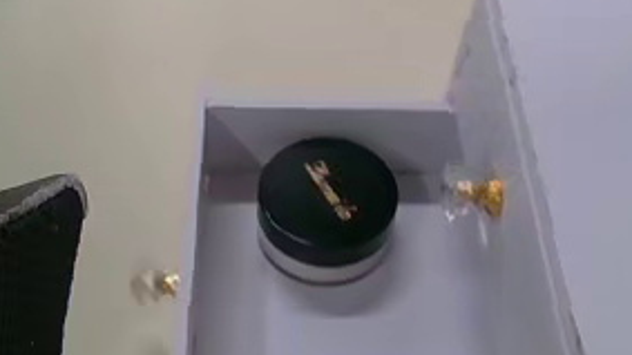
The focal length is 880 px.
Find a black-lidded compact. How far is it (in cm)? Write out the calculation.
Pixel: (329, 195)
Endpoints: (328, 139), (328, 282)
Span in pixels = 282 − 139 = 143 px
Real span ≈ 5.3 cm
Depth = focal length × real span ÷ span in pixels = 880 × 5.3 ÷ 143 = 32.6 cm
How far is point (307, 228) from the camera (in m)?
0.31
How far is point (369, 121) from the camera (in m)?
0.34
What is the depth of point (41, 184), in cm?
10.0
